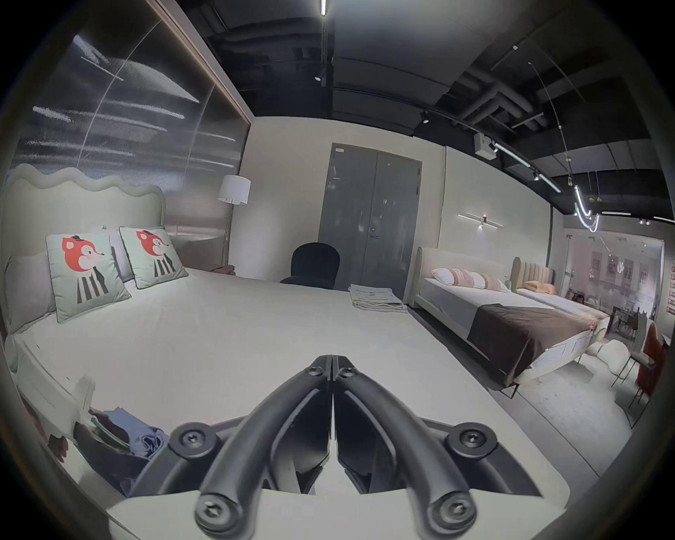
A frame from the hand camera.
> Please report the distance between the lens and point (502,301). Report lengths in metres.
1.702
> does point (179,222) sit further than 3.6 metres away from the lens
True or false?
False
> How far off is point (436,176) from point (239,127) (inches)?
124.2
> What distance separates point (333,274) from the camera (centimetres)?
192.8
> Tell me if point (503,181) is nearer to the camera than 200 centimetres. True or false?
False
